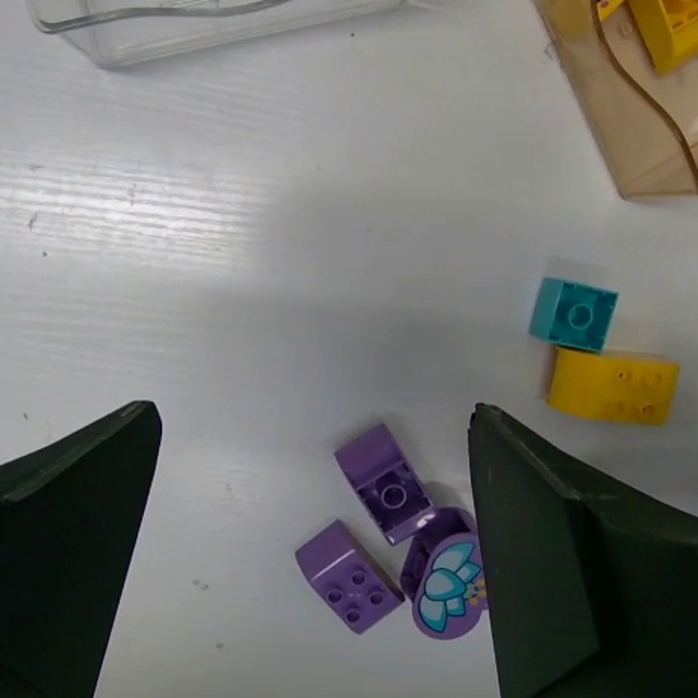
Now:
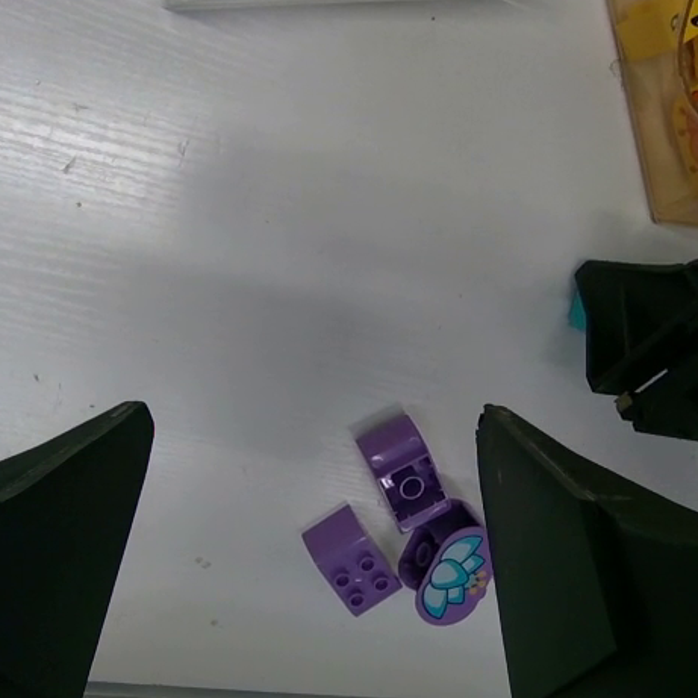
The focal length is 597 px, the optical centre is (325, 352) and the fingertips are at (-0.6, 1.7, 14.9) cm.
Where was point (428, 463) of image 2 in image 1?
[407, 470]
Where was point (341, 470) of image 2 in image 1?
[326, 482]
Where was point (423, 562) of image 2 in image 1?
[418, 573]
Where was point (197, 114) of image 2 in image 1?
[141, 158]
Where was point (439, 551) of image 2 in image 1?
[430, 560]
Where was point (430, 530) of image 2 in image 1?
[422, 539]
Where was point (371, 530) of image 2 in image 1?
[365, 544]
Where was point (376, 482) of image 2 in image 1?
[355, 492]
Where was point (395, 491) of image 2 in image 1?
[377, 501]
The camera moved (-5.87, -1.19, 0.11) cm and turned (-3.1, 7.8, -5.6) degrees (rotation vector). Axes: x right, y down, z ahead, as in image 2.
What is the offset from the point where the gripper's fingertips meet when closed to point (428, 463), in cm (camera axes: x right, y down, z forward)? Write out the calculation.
Same point in image 1: (407, 470)
Lens distortion: small
Corrected for the turn = (407, 470) rotated by (3.1, -7.8, 5.6) degrees = (315, 439)
Shift in x = 315 - 428 = -113 px
Pixels from centre = 315 - 325 = -10 px
Depth = (focal length * move right - pixels from centre * move ahead) / shift = (597 * (-5.87) - (-10) * 0.11) / (-113) = (-3504.39 - (-1.1)) / (-113) = -3503.29 / (-113) = 31.0 cm
Right of the camera = (x - centre x) * depth / focal length = (428 - 325) * 31.0 / 597 = 5.3 cm
Down from the camera = (y - centre y) * depth / focal length = (463 - 352) * 31.0 / 597 = 5.8 cm
From the fingertips = (right, down, depth) - fingertips = (5.3, 5.8, 31.0) - (-0.6, 1.7, 14.9) = (5.9, 4.1, 16.1) cm
Would the fingertips close on that exact spot? no
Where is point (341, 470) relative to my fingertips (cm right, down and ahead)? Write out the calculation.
Same point in image 1: (326, 482)
Lens distortion: small
Corrected for the turn = (326, 482) rotated by (3.1, -7.8, 5.6) degrees = (234, 445)
Shift in x = 234 - 341 = -107 px
Pixels from centre = 234 - 325 = -91 px
Depth = (focal length * move right - pixels from centre * move ahead) / shift = (597 * (-5.87) - (-91) * 0.11) / (-107) = (-3504.39 - (-10.01)) / (-107) = -3494.38 / (-107) = 32.7 cm
Right of the camera = (x - centre x) * depth / focal length = (341 - 325) * 32.7 / 597 = 0.9 cm
Down from the camera = (y - centre y) * depth / focal length = (470 - 352) * 32.7 / 597 = 6.5 cm
From the fingertips = (right, down, depth) - fingertips = (0.9, 6.5, 32.7) - (-0.6, 1.7, 14.9) = (1.5, 4.8, 17.8) cm
Would the fingertips close on that exact spot? no
